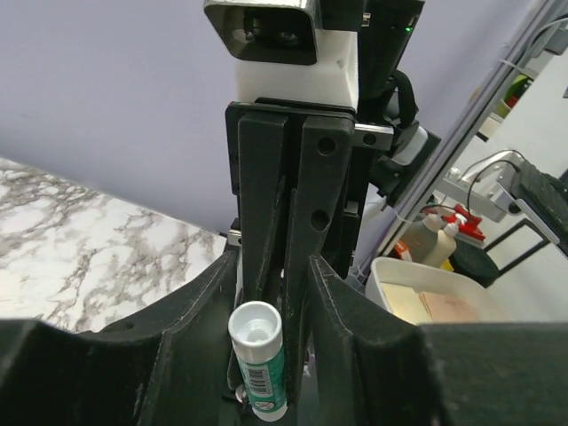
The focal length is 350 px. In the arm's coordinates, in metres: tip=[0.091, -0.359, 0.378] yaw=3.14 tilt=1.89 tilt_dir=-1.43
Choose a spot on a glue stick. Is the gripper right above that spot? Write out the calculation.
Glue stick: at (255, 323)
Spot straight below the gripper: (260, 284)
Offset right in the picture ≈ -0.001 m
Offset up in the picture ≈ -0.028 m
Picture right, in the arm's axes = (cos(yaw), sin(yaw)) = (cos(3.14), sin(3.14)) = (-1.000, 0.002)
Picture up, in the arm's axes = (-sin(yaw), cos(yaw)) = (-0.002, -1.000)
Move = offset right · picture right + offset up · picture up = -0.001 · (-1.000, 0.002) + (-0.028) · (-0.002, -1.000) = (0.001, 0.028) m
Goal = tip + move = (0.091, -0.359) + (0.001, 0.028) = (0.092, -0.331) m
Length of the move = √(0.001² + 0.028²) = 0.028 m
Lined up (within 0.02 m)? 0.028 ≥ 0.02, so no
